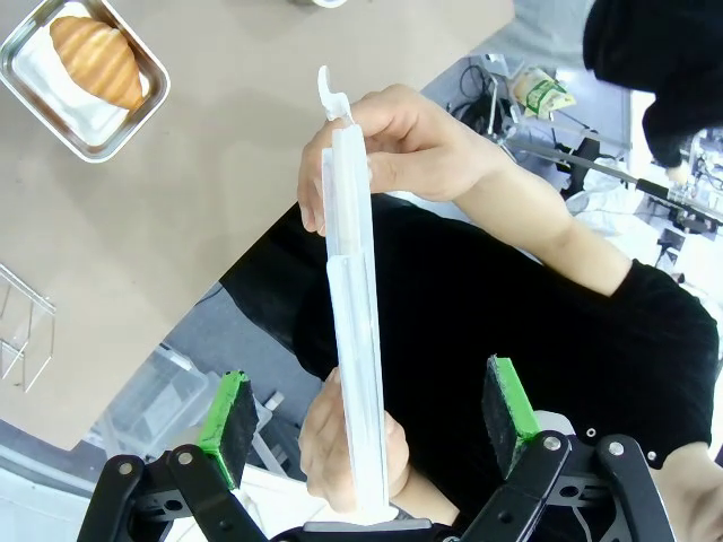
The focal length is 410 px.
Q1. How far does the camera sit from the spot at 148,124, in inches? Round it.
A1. 16 in

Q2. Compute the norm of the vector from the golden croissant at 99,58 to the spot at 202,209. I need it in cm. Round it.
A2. 25 cm

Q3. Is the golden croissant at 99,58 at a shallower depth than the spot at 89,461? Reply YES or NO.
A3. YES

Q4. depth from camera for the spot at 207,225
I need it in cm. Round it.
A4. 52 cm

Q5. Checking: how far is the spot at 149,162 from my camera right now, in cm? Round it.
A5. 44 cm

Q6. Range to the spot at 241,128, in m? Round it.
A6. 0.49 m

